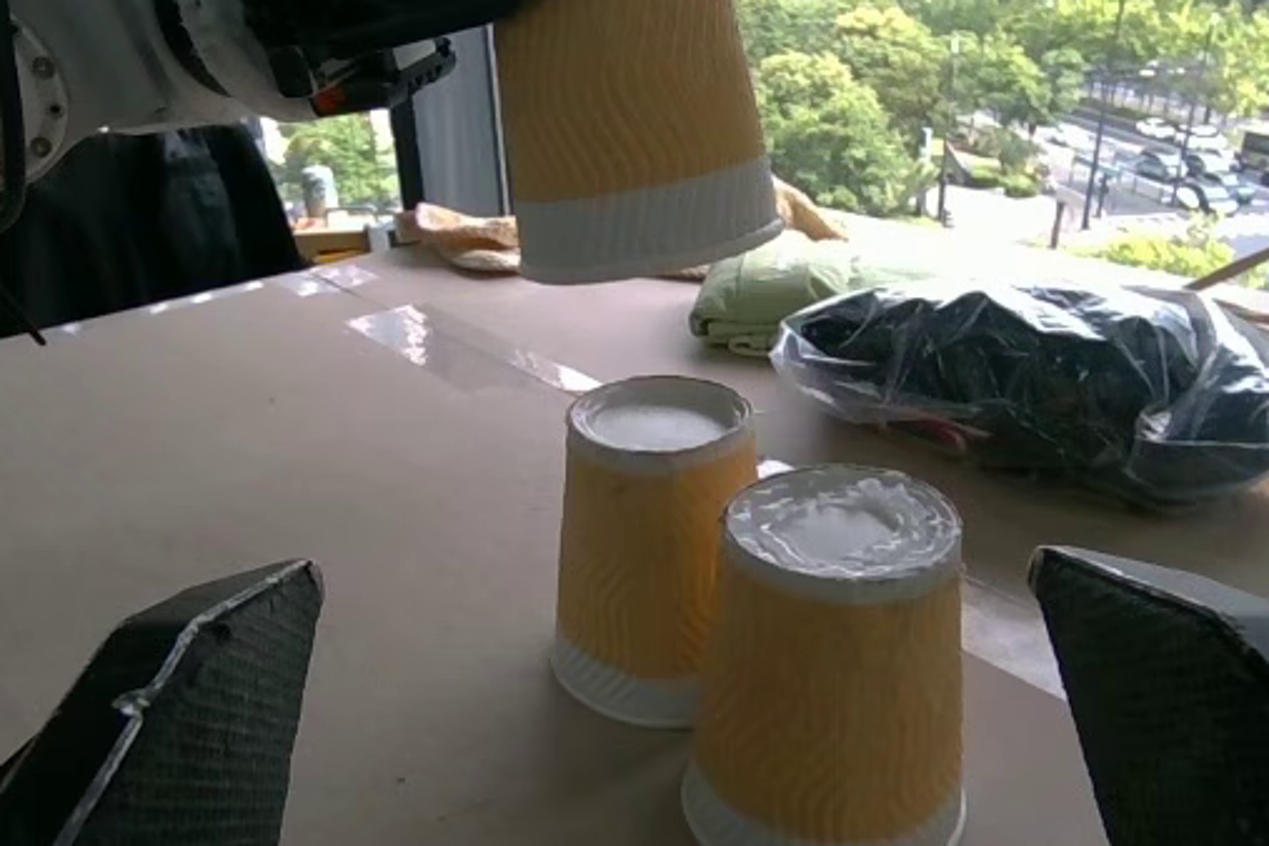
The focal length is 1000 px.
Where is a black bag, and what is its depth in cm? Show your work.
Position in the image: (1047, 391)
Endpoints: (1045, 473), (1063, 281)
Span in the image = √((1063 − 1045)² + (473 − 281)²) = 193 px
Real span ≈ 7.6 cm
Distance = focal length × real span ÷ span in the image = 1000 × 7.6 ÷ 193 = 39.4 cm
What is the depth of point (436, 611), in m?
0.342
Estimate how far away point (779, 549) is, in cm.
21.9
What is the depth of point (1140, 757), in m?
0.082
